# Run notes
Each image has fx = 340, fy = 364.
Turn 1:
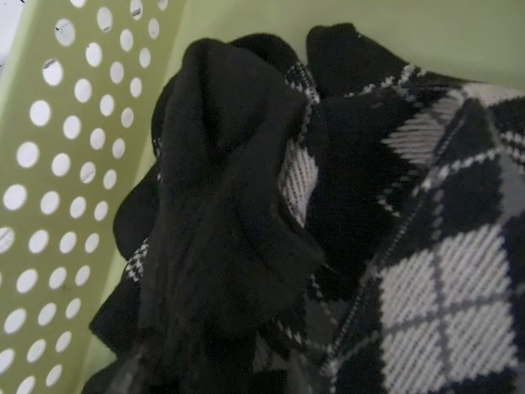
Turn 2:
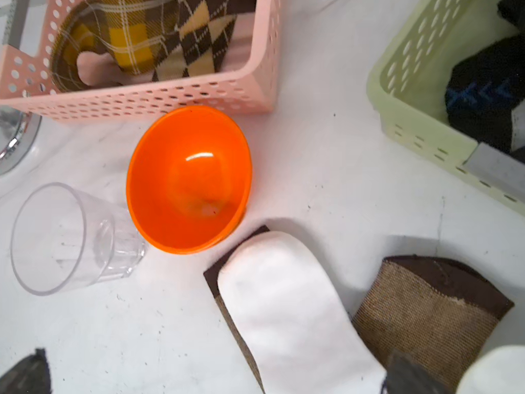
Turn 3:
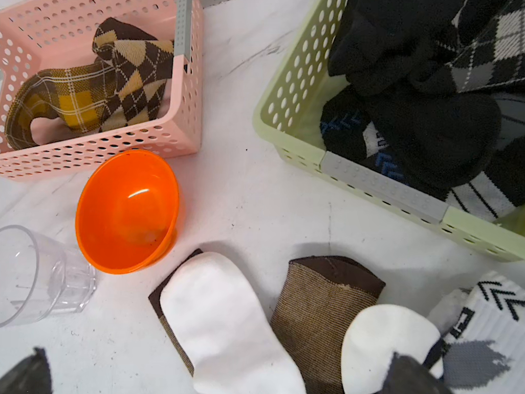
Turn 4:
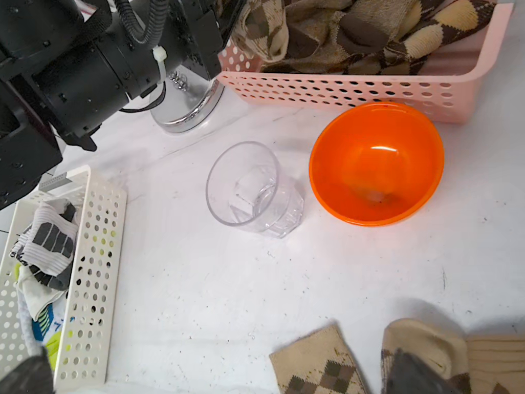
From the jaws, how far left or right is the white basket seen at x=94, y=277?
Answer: Approximately 6.9in to the left.
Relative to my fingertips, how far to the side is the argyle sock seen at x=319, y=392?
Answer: Roughly 3.7in to the right.
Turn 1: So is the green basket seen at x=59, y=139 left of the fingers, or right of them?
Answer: It's left for the green basket seen at x=59, y=139.
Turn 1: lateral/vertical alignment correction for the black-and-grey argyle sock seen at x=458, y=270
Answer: Adjust 2.4in to the right and 1.2in up.
